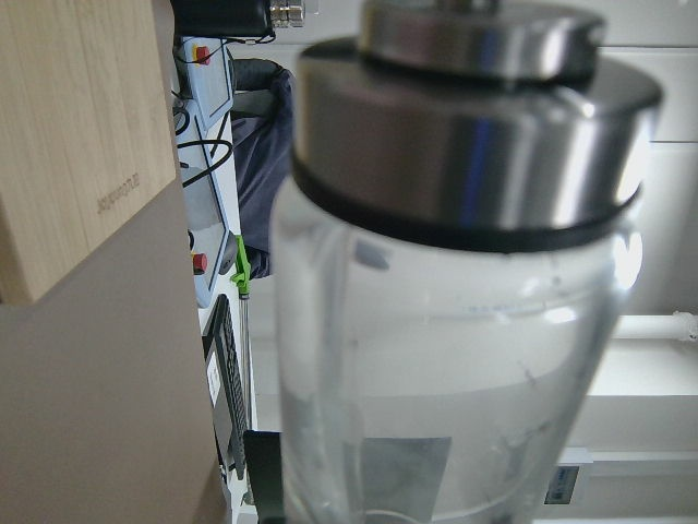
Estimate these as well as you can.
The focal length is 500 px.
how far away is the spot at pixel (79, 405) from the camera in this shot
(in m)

Looks like 0.366 m.

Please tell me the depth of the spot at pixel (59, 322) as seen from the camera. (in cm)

I'd say 34.1 cm.

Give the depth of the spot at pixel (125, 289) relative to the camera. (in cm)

Maybe 43.0 cm.

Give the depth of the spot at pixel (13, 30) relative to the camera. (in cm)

I'd say 24.1 cm.

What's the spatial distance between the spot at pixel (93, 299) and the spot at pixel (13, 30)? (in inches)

It's about 7.9 in.

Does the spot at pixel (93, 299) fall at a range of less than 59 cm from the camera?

Yes

